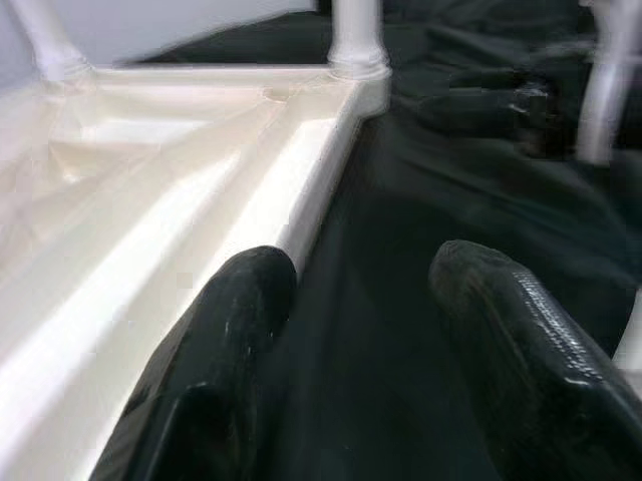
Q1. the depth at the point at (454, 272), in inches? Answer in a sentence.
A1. Relative to the camera, the point at (454, 272) sits at a depth of 3.3 inches.

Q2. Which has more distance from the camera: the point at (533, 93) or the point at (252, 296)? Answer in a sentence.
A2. From the camera's viewpoint, the farther of the point at (252, 296) and the point at (533, 93) is the point at (533, 93).

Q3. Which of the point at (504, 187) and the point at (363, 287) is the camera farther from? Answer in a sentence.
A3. Comparing the point at (363, 287) and the point at (504, 187), the more distant object is the point at (504, 187).

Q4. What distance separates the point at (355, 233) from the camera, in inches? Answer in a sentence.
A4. Relative to the camera, the point at (355, 233) sits at a depth of 9.1 inches.

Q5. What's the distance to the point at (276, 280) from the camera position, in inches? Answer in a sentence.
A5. The depth of the point at (276, 280) is 3.4 inches.

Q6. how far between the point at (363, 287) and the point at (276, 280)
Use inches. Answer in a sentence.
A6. The estimated distance from the point at (276, 280) to the point at (363, 287) is 4.6 inches.

